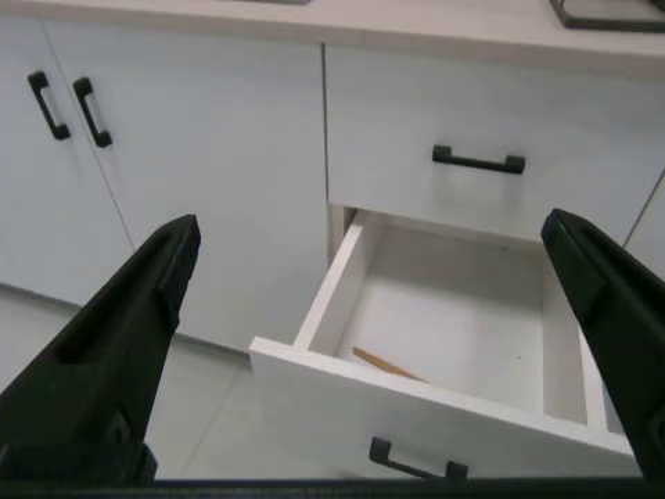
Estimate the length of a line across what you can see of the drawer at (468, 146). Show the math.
True span ≈ 37.2 cm
Endpoints: (327, 132), (664, 167)
Apparent span = √((664 − 327)² + (167 − 132)²) = 339 px
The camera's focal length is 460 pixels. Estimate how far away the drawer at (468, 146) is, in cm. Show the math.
Depth = focal length × true span ÷ apparent span = 460 × 37.2 ÷ 339 = 50.5 cm
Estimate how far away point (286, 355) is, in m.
0.447
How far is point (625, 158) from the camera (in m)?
0.481
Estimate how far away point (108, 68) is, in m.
0.595
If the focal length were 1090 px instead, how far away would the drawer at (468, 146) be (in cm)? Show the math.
Depth = focal length × true span ÷ apparent span = 1090 × 37.2 ÷ 339 = 119.6 cm
